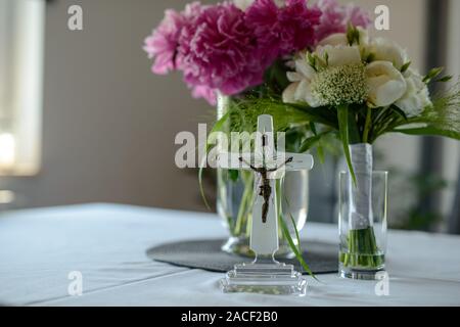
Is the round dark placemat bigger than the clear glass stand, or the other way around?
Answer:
the round dark placemat
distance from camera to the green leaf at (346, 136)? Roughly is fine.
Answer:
4 feet
